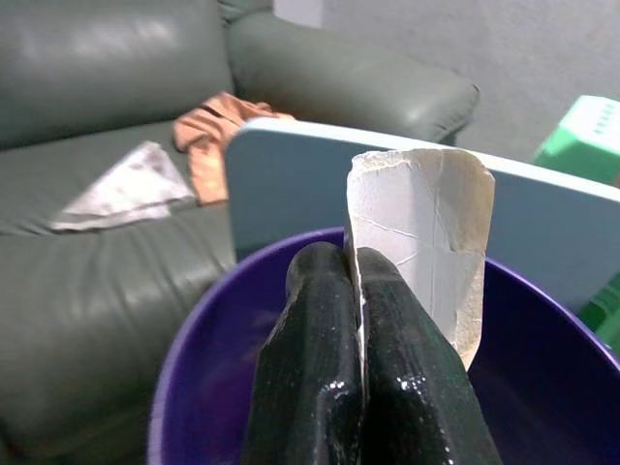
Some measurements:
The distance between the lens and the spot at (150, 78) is 77.9 cm.
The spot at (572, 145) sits 56.4 cm from the camera.
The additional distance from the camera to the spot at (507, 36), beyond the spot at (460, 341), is 76.6 cm.
